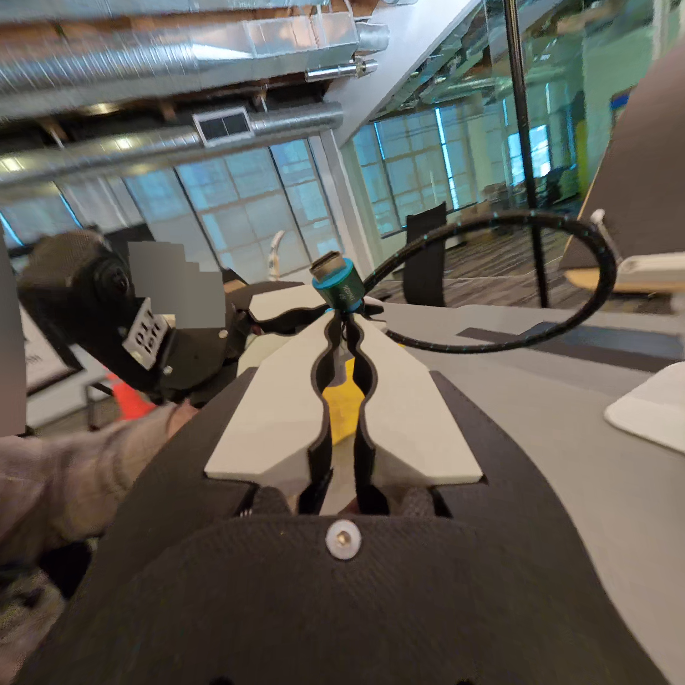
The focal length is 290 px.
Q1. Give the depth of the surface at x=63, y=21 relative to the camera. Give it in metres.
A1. About 2.188 metres.

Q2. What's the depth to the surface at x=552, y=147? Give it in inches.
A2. About 186.5 inches.

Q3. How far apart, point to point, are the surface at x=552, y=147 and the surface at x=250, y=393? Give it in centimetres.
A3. About 665.2 centimetres.

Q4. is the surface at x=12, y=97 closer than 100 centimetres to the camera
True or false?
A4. False.

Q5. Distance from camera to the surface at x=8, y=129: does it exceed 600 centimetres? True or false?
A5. False.

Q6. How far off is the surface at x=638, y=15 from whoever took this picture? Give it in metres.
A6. About 3.275 metres.

